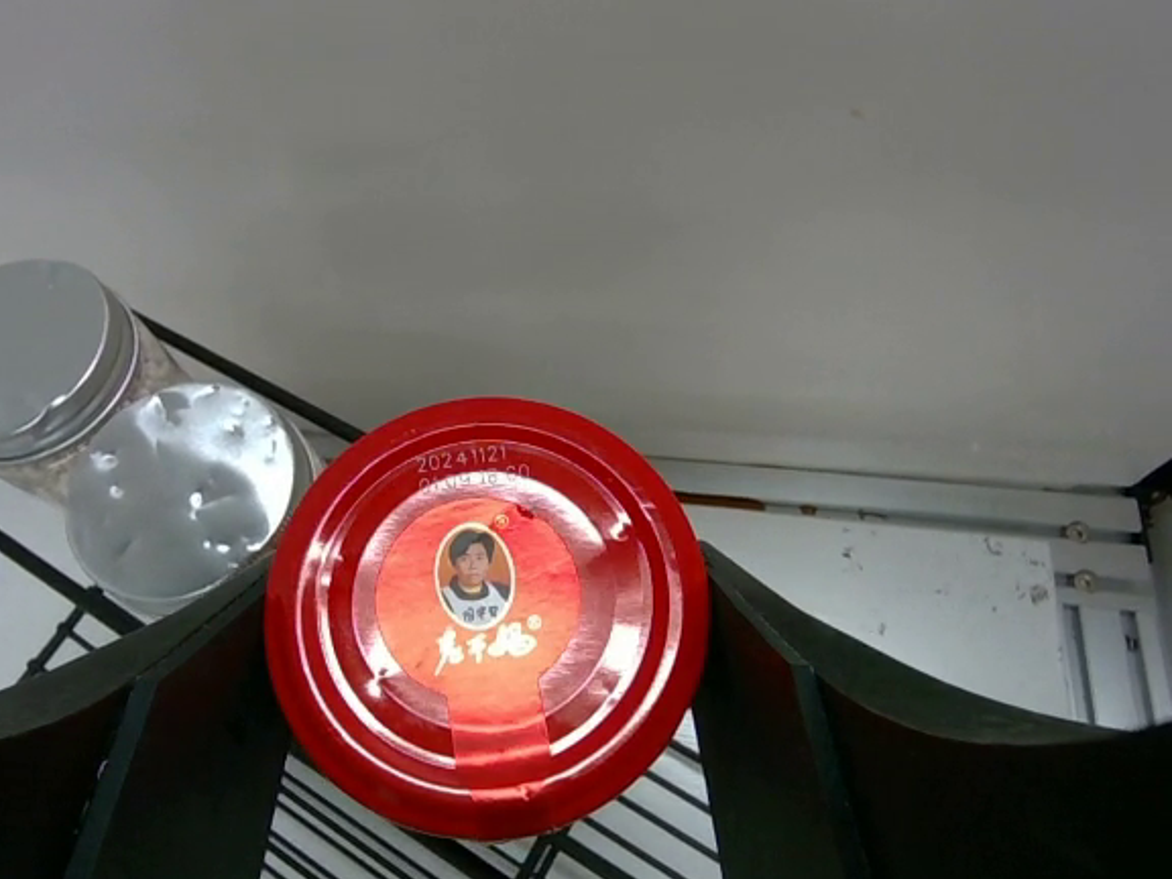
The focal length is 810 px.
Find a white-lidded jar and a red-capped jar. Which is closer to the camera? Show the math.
White-lidded jar: pixel (29, 355), depth: about 20.6 cm
Red-capped jar: pixel (487, 589), depth: about 11.1 cm
Depths: 11.1 < 20.6
Closer to the camera: red-capped jar
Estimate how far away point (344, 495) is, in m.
0.116
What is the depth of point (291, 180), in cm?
32.9
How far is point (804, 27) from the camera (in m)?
0.237
